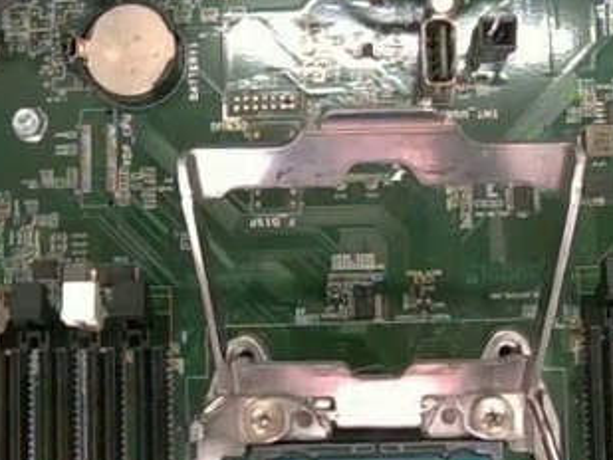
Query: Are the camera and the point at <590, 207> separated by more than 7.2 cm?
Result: yes
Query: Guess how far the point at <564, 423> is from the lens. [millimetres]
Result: Its depth is about 160 mm.
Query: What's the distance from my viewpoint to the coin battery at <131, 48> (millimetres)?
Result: Estimated at 169 mm.
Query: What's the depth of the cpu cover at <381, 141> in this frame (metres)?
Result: About 0.169 m.
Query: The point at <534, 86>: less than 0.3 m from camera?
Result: yes
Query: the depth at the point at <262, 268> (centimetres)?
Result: Somewhere near 16.9 cm.
